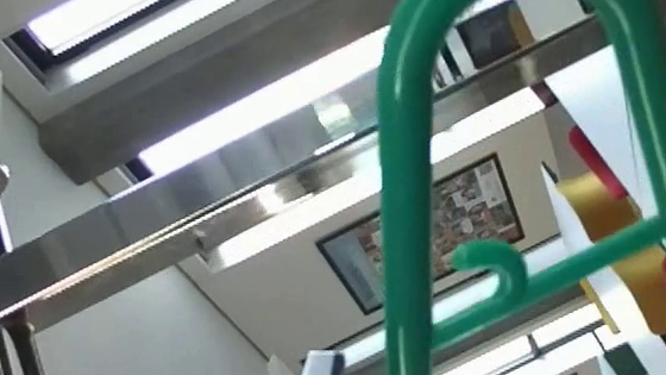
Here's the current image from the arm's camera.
Let me know the depth of pixel (164,148).
approximately 15.1 feet
Quick one: depth of pixel (272,63)?
approximately 13.5 feet
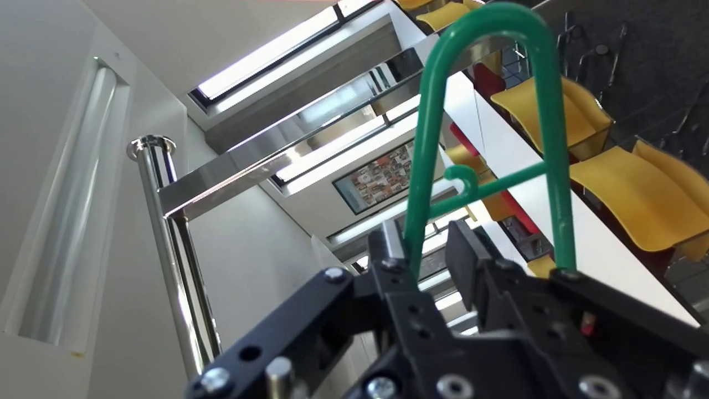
Let me know the depth of pixel (582,142).
approximately 6.3 feet
Quick one: depth of pixel (99,234)?
approximately 4.5 feet
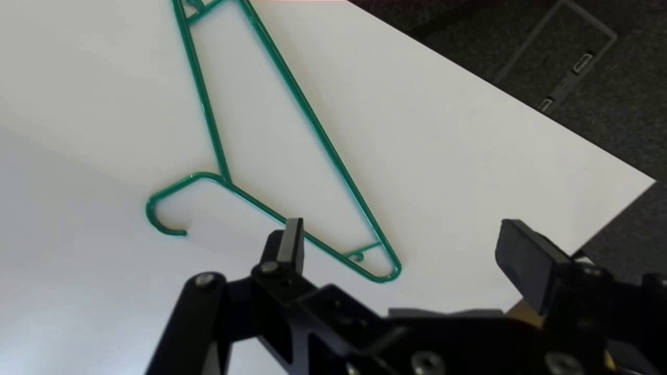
Let me know the depth of pixel (542,160).
approximately 1.2 feet
Quick one: depth of pixel (580,104)?
approximately 3.6 feet
